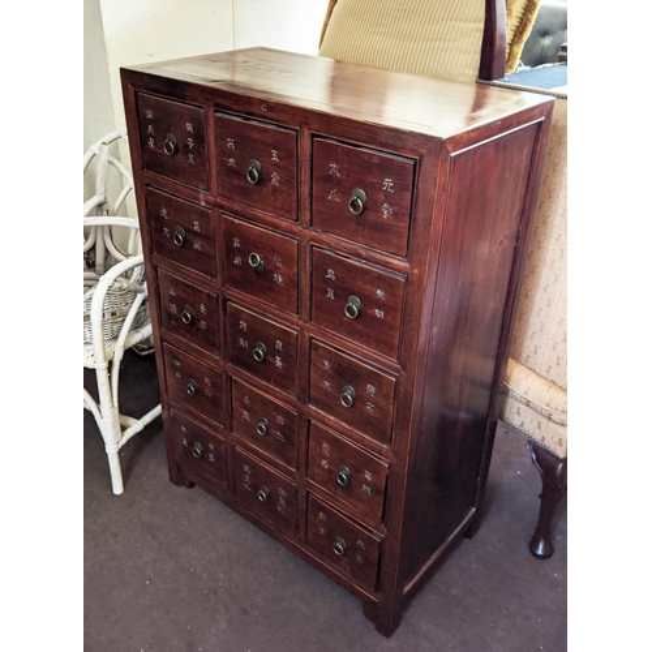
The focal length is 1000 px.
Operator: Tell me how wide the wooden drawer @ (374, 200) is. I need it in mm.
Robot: Best guess: 168mm.
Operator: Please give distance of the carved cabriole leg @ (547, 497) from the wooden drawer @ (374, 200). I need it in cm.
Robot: approx 85.5cm
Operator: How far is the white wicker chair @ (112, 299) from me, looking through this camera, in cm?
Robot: The white wicker chair @ (112, 299) sits about 223.4cm away.
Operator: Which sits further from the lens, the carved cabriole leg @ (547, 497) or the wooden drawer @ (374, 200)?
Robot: My answer is the carved cabriole leg.
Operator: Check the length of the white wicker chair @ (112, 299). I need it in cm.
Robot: I'd guess 80.2cm.
